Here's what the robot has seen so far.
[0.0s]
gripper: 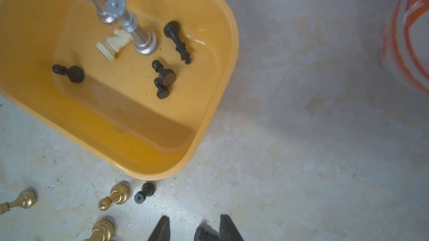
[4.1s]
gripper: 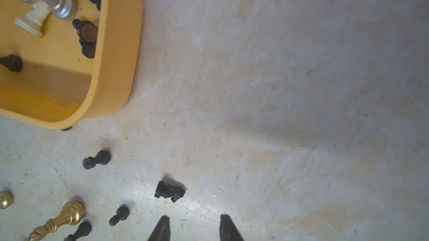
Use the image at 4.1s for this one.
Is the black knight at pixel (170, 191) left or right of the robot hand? left
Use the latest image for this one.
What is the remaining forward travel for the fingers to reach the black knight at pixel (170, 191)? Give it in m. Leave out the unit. 0.065
